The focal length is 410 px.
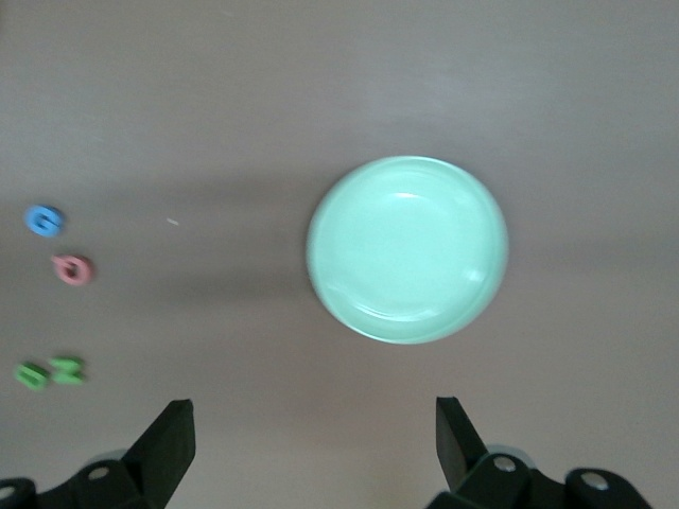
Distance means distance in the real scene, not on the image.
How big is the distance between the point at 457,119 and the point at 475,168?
5.3cm

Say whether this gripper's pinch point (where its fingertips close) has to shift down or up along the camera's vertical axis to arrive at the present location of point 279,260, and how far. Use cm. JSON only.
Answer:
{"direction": "up", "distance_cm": 5.5}

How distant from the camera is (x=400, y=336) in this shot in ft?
1.470

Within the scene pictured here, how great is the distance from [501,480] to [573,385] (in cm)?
46.8

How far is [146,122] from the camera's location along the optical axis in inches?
16.10

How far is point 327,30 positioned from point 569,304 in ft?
1.275

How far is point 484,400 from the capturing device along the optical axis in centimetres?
49.2

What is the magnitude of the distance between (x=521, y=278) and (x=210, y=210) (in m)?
0.345

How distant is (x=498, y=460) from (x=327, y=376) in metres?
0.394

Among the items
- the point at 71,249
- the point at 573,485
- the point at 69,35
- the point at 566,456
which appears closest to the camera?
the point at 573,485

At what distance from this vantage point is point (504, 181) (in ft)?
1.394

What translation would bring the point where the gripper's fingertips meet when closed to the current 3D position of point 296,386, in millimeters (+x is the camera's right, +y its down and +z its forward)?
(-43, 95, 323)

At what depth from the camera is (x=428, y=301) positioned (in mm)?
454

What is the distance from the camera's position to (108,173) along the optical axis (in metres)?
0.422

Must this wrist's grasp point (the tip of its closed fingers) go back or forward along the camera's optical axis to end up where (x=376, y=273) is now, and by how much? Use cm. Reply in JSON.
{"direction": "forward", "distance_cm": 28.2}

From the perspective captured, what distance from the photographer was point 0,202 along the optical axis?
42.9cm

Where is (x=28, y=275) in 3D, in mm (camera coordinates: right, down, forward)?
(-347, 21, 450)

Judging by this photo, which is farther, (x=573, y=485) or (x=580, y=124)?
(x=580, y=124)

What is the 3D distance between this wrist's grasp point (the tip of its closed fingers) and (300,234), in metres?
0.289

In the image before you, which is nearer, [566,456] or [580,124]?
[580,124]

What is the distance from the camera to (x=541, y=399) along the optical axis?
492mm

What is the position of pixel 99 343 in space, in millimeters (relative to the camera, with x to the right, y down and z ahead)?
(-281, 101, 472)

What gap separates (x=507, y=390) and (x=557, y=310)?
11.3 centimetres

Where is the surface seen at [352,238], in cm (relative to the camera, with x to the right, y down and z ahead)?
(1.1, -1.9, 43.5)

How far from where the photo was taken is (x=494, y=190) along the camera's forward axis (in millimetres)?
427

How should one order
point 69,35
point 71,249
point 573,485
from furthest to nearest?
point 71,249
point 69,35
point 573,485

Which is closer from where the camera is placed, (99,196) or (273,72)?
(273,72)
